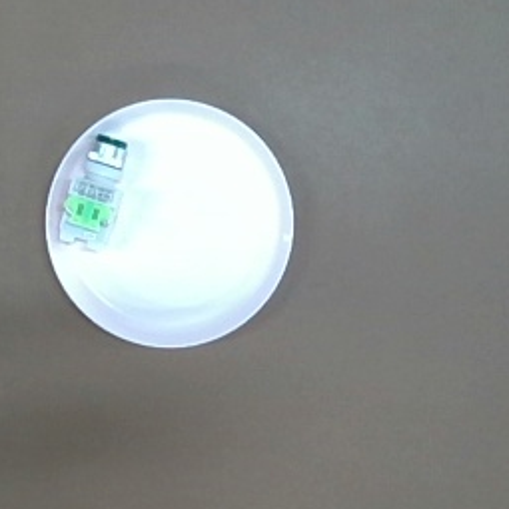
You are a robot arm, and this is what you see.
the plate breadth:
18.4 cm
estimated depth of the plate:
59.3 cm
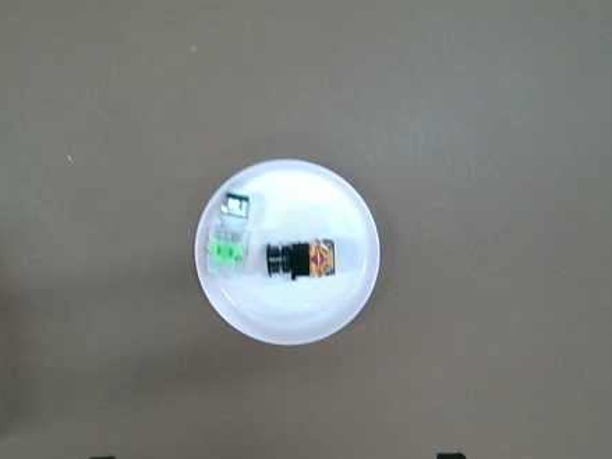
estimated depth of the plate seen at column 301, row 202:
54.5 cm
